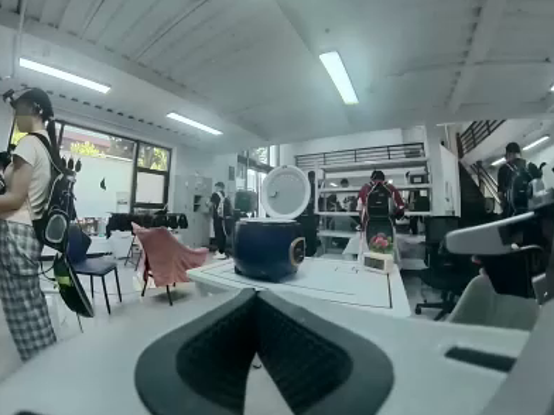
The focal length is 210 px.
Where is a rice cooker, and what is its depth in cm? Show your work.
Position in the image: (267, 246)
Edge pixels: (242, 220), (301, 225)
Apparent span = √((301 − 242)² + (225 − 220)²) = 59 px
Physical span ≈ 22.3 cm
Depth = focal length × physical span ÷ apparent span = 210 × 22.3 ÷ 59 = 79.4 cm
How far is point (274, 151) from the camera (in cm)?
677.4
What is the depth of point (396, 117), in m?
3.522
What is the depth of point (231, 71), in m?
2.644
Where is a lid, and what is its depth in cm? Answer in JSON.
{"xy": [287, 185], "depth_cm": 101.5}
